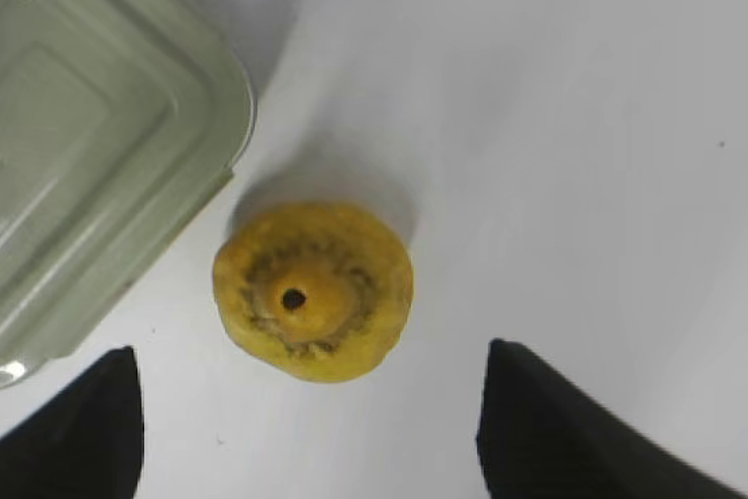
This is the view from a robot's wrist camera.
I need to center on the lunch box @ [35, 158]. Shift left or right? left
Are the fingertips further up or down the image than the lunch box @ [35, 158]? down
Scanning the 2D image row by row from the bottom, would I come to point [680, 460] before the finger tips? yes
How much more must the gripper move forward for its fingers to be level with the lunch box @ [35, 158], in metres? 0.096
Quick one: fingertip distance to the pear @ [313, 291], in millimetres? 71
